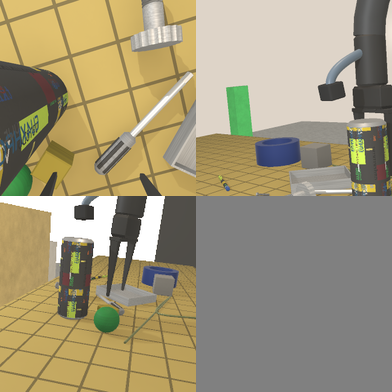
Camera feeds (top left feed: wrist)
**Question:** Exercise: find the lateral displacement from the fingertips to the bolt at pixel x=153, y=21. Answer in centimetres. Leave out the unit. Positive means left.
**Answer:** -4.2

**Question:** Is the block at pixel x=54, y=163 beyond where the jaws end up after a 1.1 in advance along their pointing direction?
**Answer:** no

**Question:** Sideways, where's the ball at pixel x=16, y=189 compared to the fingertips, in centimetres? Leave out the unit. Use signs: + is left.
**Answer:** 6.7

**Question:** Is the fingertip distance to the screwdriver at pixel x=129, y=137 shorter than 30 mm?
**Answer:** no

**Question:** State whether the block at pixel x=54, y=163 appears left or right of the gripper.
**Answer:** left

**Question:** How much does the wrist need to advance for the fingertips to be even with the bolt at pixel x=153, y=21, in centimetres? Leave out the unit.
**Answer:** 2.0

